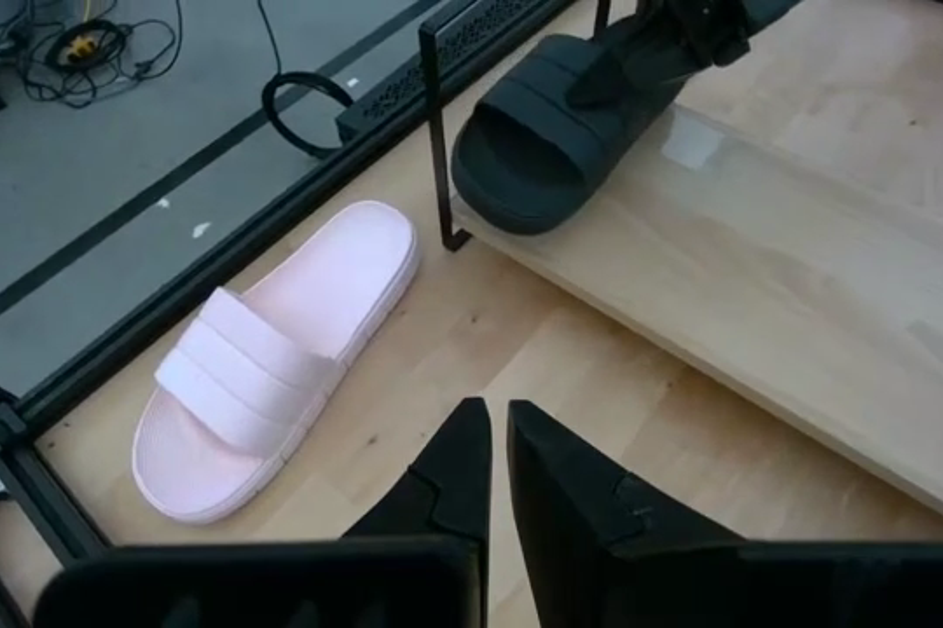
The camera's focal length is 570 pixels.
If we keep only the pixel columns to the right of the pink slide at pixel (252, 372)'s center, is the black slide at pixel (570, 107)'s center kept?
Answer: yes
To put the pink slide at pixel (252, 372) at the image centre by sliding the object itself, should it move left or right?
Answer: right
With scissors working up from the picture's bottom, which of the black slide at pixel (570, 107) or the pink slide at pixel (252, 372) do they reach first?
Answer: the pink slide
